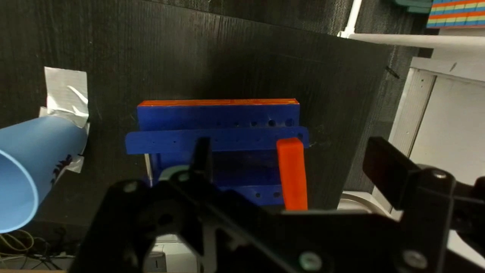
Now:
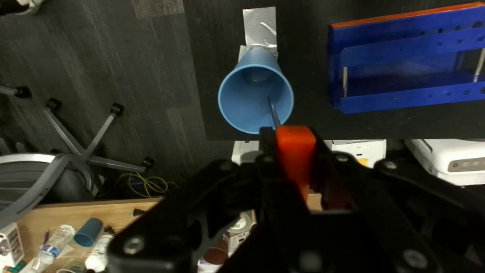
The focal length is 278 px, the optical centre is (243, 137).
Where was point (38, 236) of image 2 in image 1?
out of view
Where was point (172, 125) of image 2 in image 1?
hidden
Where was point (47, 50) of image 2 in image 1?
out of view
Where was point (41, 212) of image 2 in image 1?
out of view
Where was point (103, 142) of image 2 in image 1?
out of view
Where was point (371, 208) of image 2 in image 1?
on the gripper
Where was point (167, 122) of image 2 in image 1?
hidden
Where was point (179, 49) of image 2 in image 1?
hidden
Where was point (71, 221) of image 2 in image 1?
out of view
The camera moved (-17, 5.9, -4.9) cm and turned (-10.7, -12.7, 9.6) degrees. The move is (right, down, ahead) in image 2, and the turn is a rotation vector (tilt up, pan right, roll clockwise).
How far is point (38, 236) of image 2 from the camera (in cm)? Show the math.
Same point in image 1: out of view, so can't triangulate
Depth ≈ 133.1 cm
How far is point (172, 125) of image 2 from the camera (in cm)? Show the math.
Same point in image 1: hidden, so can't triangulate
Depth ≈ 169.6 cm
